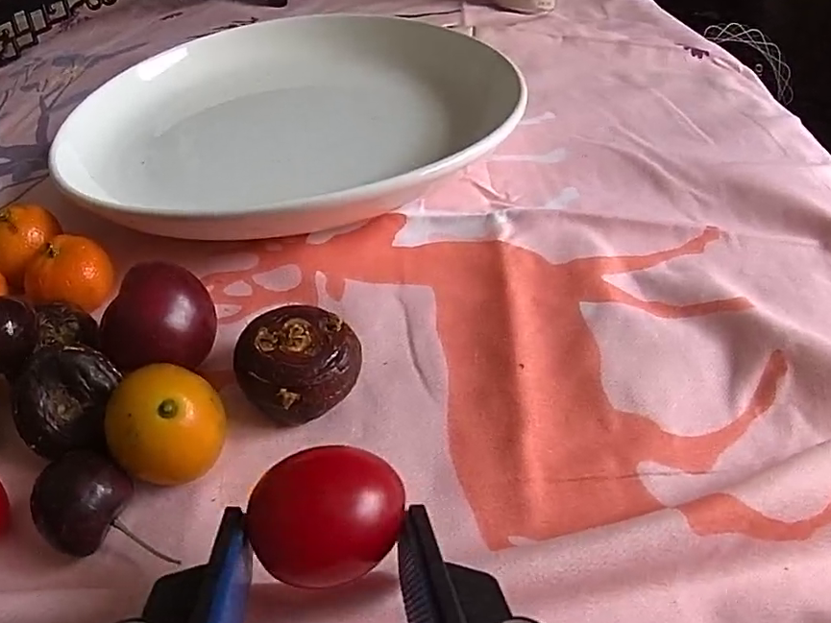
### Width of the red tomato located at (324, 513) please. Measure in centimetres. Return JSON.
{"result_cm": 3.1}

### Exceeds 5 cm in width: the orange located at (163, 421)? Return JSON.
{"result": false}

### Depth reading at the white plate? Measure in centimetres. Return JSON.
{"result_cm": 31.1}

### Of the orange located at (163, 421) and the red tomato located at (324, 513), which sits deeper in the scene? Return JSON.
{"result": "orange"}

